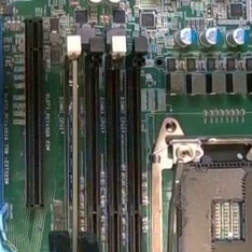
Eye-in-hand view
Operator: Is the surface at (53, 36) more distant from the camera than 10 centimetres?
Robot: yep
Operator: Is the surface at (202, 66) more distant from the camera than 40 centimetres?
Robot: nope
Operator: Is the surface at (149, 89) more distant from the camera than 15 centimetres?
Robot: yep
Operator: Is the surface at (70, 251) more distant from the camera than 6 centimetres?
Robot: yep
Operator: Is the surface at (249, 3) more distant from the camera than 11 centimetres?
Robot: yep
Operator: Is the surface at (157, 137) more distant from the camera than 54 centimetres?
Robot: nope
